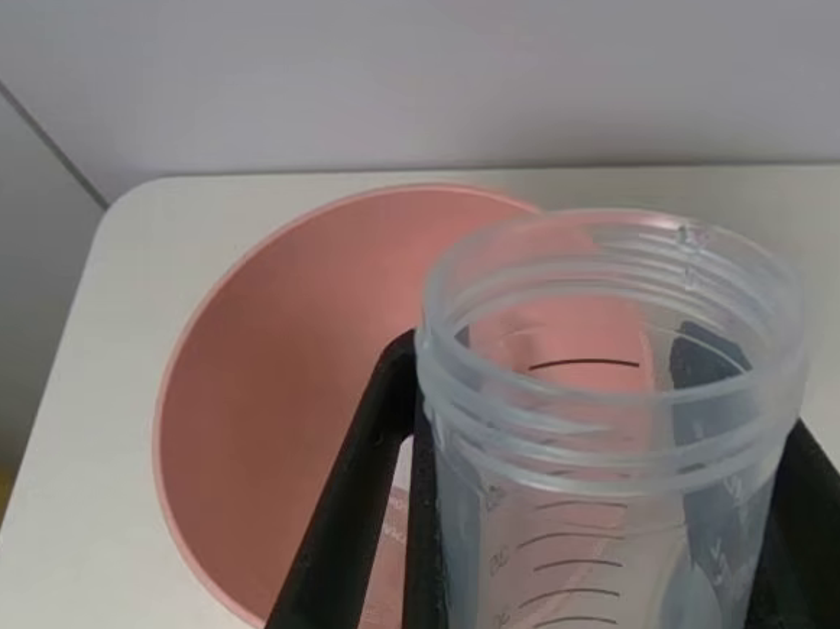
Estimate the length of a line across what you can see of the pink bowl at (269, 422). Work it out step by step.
Actual size ~ 13.3 cm
Edge pixels: (178, 542), (414, 187)
Size in the image = sqrt((414 - 178)**2 + (542 - 187)**2) = 426 px
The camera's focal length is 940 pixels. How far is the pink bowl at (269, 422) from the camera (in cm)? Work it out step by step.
Distance = focal length * actual size / size in the image = 940 * 13.3 / 426 = 29.3 cm
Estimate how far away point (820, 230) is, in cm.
36.3
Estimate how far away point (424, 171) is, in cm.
40.2
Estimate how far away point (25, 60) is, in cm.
35.0
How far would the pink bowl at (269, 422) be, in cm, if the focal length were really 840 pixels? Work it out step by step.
Distance = focal length * actual size / size in the image = 840 * 13.3 / 426 = 26.2 cm
